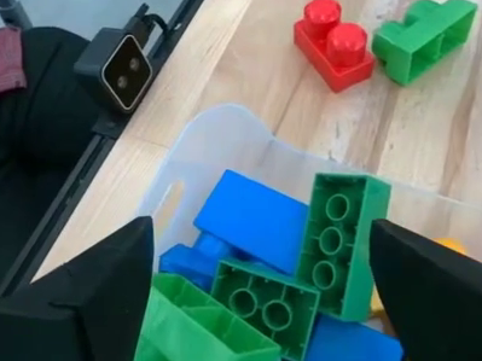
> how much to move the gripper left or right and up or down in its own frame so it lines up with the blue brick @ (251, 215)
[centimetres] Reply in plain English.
The alignment correction needed for the blue brick @ (251, 215) in gripper coordinates is 0.2 cm right and 4.3 cm down.
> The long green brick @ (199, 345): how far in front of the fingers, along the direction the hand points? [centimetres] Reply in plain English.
The along-axis distance from the fingertips to the long green brick @ (199, 345) works out to 1.3 cm.
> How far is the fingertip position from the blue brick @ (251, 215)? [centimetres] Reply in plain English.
The distance from the fingertips to the blue brick @ (251, 215) is 10.3 cm.
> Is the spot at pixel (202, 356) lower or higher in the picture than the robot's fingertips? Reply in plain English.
The spot at pixel (202, 356) is lower in the picture.
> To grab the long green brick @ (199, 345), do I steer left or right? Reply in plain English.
To reach the long green brick @ (199, 345), the hand has to go left.
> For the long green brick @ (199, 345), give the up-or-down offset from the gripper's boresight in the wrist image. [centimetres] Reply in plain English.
From the hand camera's perspective, the long green brick @ (199, 345) is offset from the gripper centerline by 5.4 cm down.
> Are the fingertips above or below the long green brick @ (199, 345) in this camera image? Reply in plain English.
The fingertips appear above the long green brick @ (199, 345) in the camera image.
